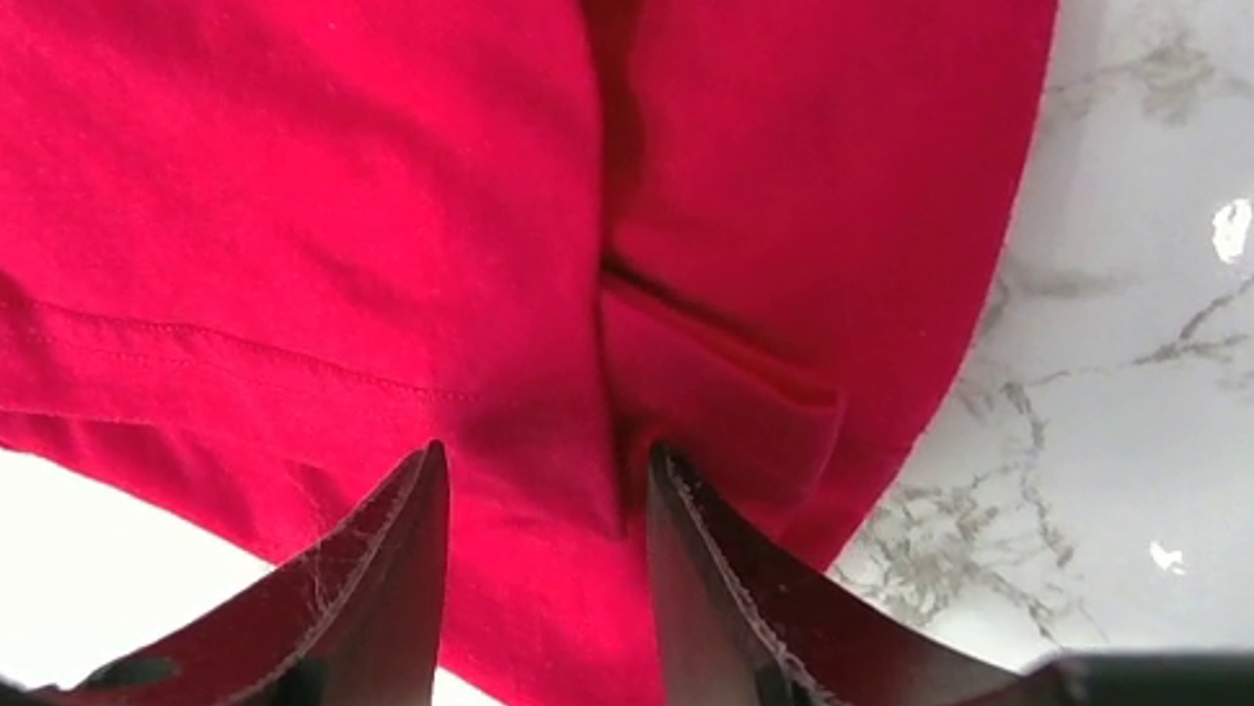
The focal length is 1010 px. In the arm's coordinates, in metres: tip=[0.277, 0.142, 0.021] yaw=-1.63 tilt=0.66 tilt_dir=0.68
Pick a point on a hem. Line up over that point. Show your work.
Hem: at (513, 435)
Going straight down, the gripper lands at: (545, 477)
Offset right in the picture ~ -0.004 m
Offset up in the picture ~ 0.007 m
Picture right, in the arm's axes = (cos(yaw), sin(yaw)) = (cos(-1.63), sin(-1.63)) = (-0.059, -0.998)
Picture up, in the arm's axes = (-sin(yaw), cos(yaw)) = (0.998, -0.059)
Move = offset right * picture right + offset up * picture up = -0.004 * (-0.059, -0.998) + 0.007 * (0.998, -0.059) = (0.007, 0.004) m
Target = tip + move = (0.277, 0.142) + (0.007, 0.004) = (0.284, 0.146) m
Distance to move = sqrt(0.007**2 + 0.004**2) = 0.008 m
Lined up before the move (within 0.02 m)? 0.008 < 0.02, so yes
